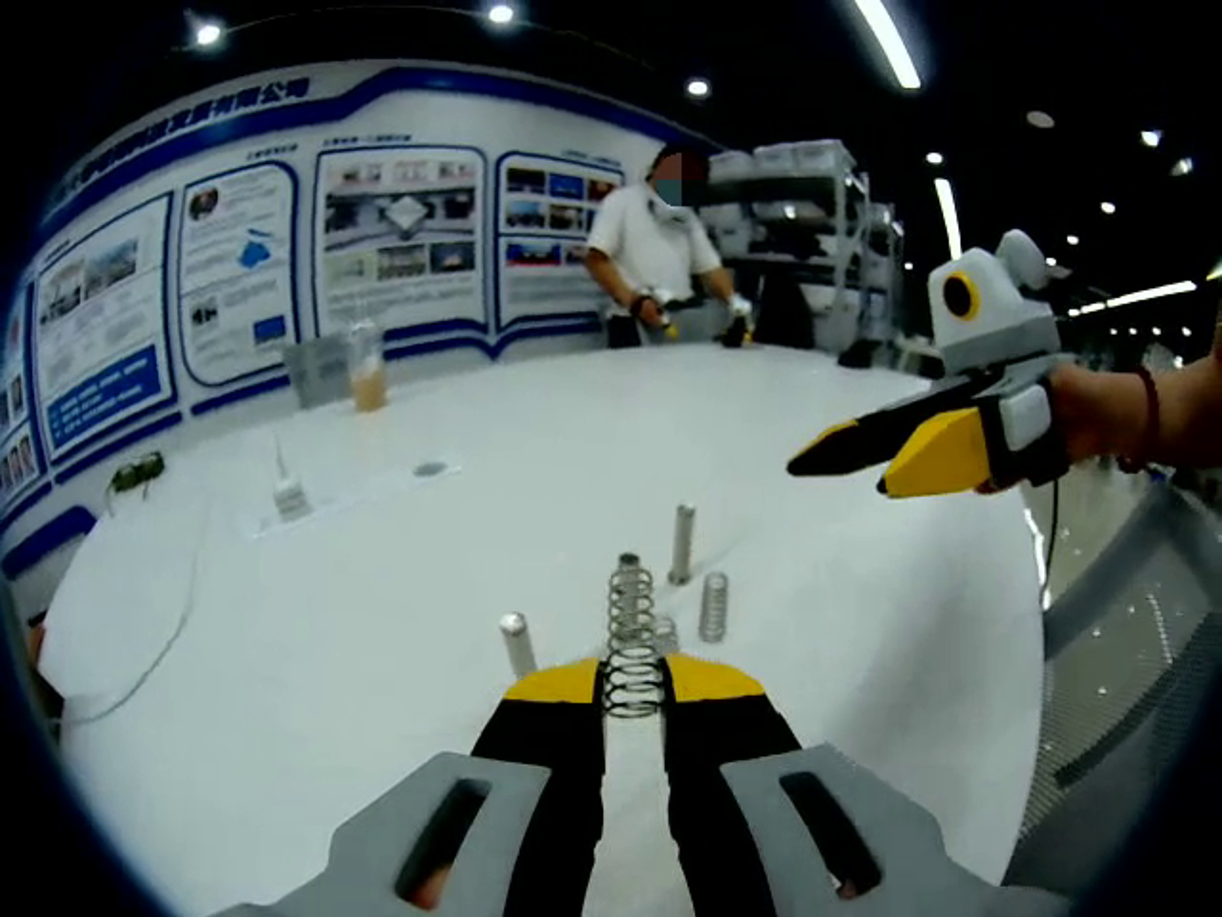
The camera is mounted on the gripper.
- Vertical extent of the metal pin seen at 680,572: 6 centimetres
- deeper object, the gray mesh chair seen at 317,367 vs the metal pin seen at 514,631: the gray mesh chair
